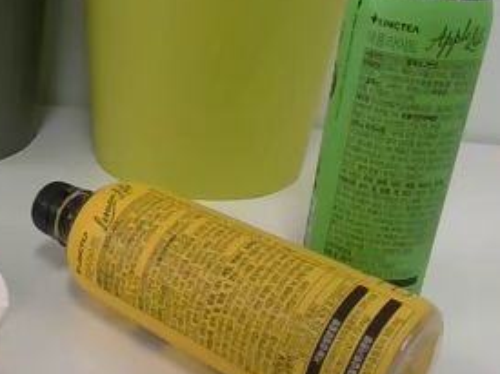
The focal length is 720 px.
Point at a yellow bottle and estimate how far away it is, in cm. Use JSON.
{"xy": [346, 354], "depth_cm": 25.4}
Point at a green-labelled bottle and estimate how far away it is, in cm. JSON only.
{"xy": [411, 44], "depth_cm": 29.5}
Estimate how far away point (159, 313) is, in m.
0.309
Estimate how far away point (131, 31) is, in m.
0.441
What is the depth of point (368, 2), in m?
0.302
